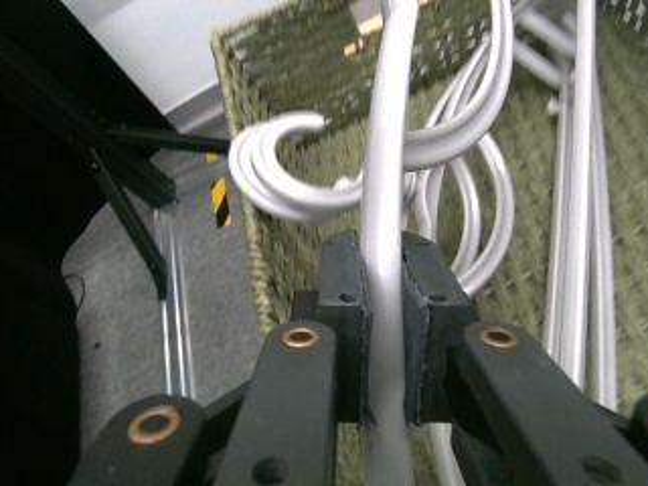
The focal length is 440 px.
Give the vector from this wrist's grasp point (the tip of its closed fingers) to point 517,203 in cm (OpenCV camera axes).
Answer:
(11.0, -3.2, 16.0)

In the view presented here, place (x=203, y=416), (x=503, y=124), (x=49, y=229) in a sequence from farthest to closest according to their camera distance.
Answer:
(x=49, y=229)
(x=503, y=124)
(x=203, y=416)

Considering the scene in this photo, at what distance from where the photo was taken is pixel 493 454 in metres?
0.065

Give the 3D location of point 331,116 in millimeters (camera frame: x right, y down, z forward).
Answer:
(6, -101, 349)

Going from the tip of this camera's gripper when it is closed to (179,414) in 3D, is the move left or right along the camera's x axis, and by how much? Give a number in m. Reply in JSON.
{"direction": "left", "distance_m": 0.032}

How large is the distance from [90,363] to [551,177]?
124.9 cm

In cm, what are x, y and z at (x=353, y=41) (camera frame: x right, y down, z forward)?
(2.1, -14.2, 30.9)

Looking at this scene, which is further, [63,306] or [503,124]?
[63,306]

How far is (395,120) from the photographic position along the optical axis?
107mm

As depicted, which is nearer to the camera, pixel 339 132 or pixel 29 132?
pixel 339 132

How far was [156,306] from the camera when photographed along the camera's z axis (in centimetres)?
118.7

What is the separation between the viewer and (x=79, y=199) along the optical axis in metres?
1.236

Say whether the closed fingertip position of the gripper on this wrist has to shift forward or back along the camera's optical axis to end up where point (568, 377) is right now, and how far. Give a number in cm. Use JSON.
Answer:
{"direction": "back", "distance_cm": 5.1}

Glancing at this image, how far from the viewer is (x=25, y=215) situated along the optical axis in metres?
1.095

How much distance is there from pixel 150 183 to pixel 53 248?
0.306m

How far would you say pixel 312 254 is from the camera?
0.282 meters

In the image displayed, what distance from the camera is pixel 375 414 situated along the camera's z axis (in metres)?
0.088

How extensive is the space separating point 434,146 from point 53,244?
1288mm

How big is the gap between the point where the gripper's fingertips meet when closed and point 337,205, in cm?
8.8

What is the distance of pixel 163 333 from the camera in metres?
1.138

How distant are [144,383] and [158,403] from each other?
115.1cm

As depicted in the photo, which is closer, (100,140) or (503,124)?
(503,124)

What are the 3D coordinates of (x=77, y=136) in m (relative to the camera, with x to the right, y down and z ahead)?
(-0.601, -0.261, 1.079)

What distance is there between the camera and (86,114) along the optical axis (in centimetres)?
107.3

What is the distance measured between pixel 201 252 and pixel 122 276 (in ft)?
0.889

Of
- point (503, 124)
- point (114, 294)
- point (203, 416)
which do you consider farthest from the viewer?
point (114, 294)
